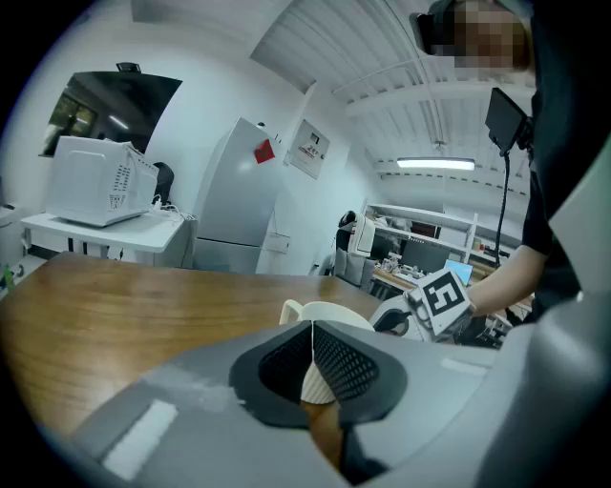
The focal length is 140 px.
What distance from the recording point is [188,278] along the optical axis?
273 millimetres

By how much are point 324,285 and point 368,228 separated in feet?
3.484

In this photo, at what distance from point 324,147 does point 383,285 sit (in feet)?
5.758

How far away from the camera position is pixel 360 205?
2677mm

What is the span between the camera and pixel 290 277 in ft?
1.718

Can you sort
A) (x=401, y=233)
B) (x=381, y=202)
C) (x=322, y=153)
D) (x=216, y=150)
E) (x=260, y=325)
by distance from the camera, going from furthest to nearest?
1. (x=381, y=202)
2. (x=401, y=233)
3. (x=322, y=153)
4. (x=216, y=150)
5. (x=260, y=325)

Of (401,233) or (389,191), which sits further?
(389,191)

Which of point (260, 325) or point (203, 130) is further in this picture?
point (203, 130)

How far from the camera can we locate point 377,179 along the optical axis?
283.8 centimetres

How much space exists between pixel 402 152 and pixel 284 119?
2.092 m

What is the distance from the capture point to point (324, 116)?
1.414 m

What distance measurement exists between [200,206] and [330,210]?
66.64 inches

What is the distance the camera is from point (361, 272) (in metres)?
1.387

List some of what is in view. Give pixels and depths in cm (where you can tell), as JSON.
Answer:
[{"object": "white fridge", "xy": [234, 204], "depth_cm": 89.2}, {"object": "mug", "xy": [330, 312], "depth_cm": 18.6}, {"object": "microwave", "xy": [100, 181]}]

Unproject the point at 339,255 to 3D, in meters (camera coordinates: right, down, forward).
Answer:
(0.274, 0.079, 1.253)

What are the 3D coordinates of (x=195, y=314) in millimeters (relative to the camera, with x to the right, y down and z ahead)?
(-188, 112, 190)

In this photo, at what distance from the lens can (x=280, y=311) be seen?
0.976 ft

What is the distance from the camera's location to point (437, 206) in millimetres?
2472
